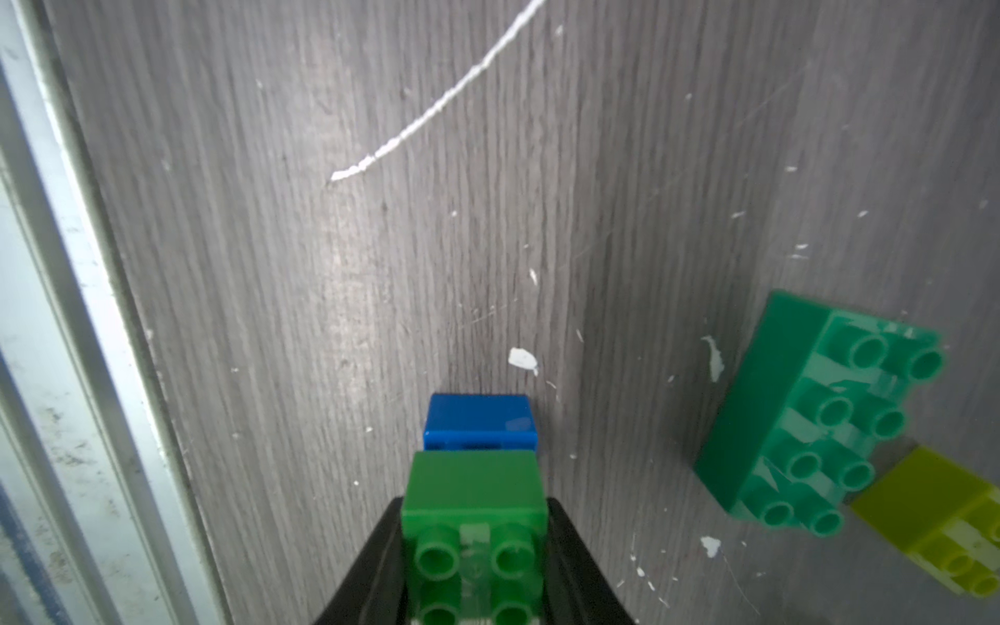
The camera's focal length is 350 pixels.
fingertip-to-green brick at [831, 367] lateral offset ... right by 9.0 centimetres
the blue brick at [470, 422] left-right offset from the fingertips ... left by 0.4 centimetres
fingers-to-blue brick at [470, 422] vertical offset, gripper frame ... up by 1.9 centimetres
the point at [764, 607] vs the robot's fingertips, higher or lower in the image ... lower
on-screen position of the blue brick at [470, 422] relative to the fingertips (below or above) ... above
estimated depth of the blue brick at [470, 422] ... 9.8 centimetres
